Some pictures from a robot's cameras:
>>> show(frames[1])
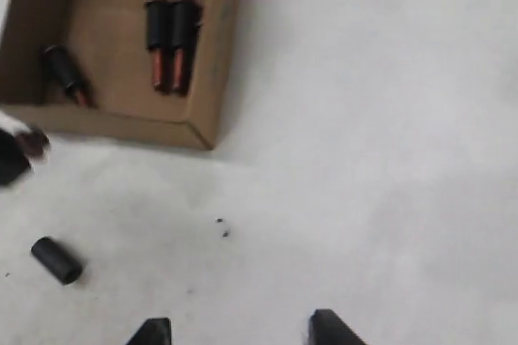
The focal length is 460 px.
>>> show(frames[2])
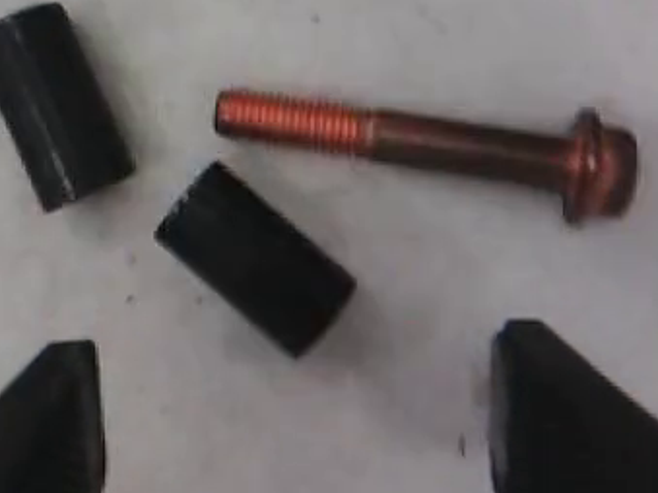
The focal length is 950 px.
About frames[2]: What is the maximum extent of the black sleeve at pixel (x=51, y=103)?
About 31 millimetres, I think.
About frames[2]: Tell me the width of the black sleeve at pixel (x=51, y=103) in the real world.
Just about 16 millimetres.
